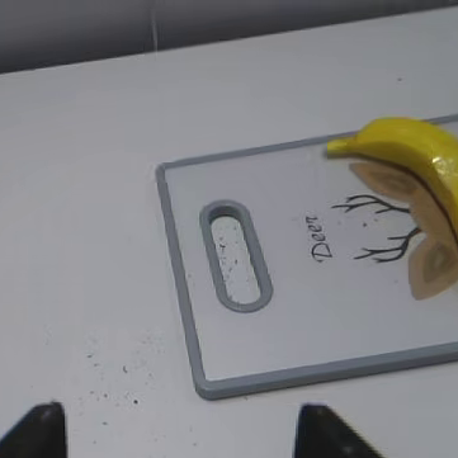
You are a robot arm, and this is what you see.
**Measure how far the banana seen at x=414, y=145 sits above or below the gripper's centerline in the wrist view.**
0.6 cm up.

**Estimate how far the banana sits to the left or right of the gripper tips.**
18.3 cm to the right.

**Along the approach axis only, how far from the fingertips to the banana?**
38.6 cm.

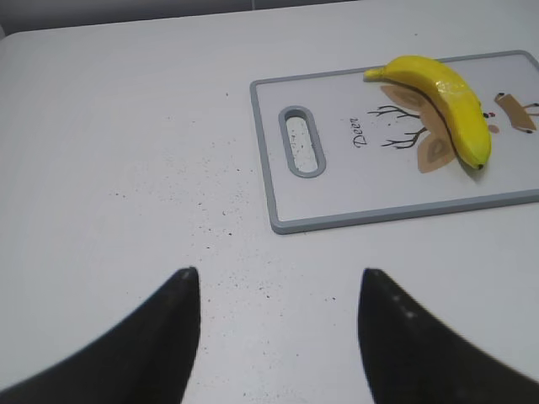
**Measure how far the banana sits above or below the gripper's centerline in the wrist view.**
0.9 cm up.

**Estimate how far the banana sits to the left or right of the gripper tips.**
18.8 cm to the right.

**Along the approach axis only, how far from the fingertips to the banana?**
34.7 cm.

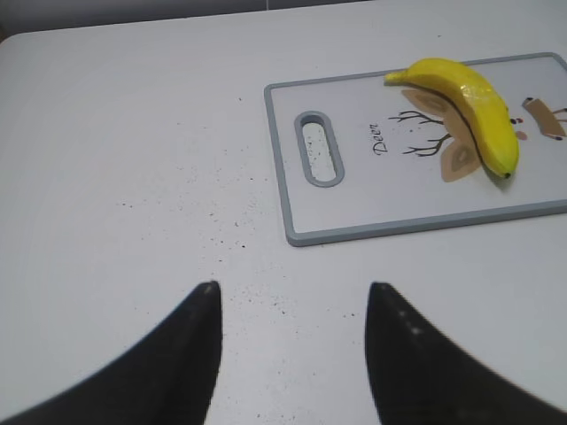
**Measure how far the banana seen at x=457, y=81 sits above or below the gripper's centerline in the wrist view.**
2.7 cm up.

**Estimate how far the banana sits to the left or right of the gripper tips.**
17.7 cm to the right.

**Along the approach axis only, how far from the fingertips to the banana?**
37.8 cm.

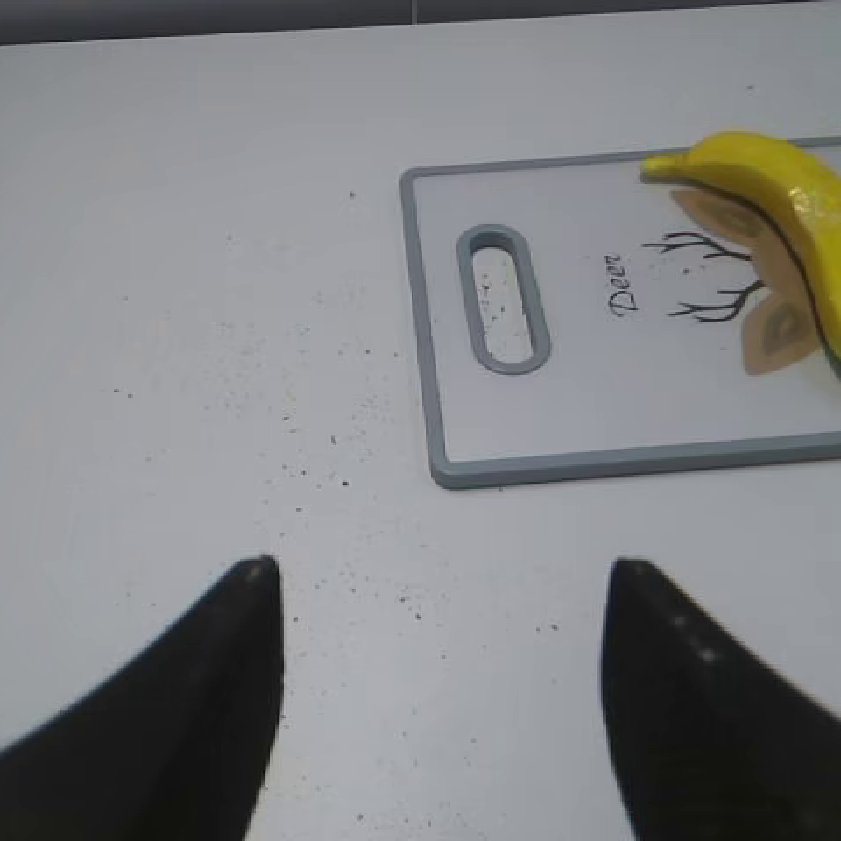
**Measure how far the banana sits above or below the gripper's centerline in the wrist view.**
0.9 cm up.

**Estimate how far the banana sits to the left or right of the gripper tips.**
19.4 cm to the right.

**Along the approach axis only, how far from the fingertips to the banana?**
35.6 cm.

